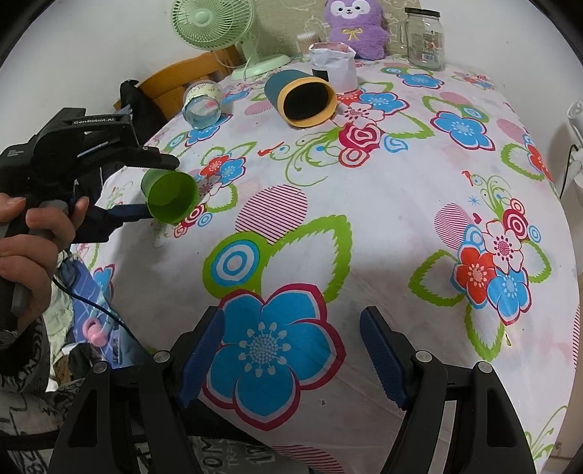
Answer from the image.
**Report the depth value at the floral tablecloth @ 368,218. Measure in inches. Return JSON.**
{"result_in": 6.1}

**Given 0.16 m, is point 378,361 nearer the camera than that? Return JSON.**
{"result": true}

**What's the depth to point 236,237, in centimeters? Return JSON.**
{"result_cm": 17.7}

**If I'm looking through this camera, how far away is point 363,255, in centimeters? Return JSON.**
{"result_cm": 14.0}

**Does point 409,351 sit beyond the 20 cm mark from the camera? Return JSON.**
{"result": false}

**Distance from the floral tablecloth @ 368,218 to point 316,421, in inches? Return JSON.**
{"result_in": 5.2}

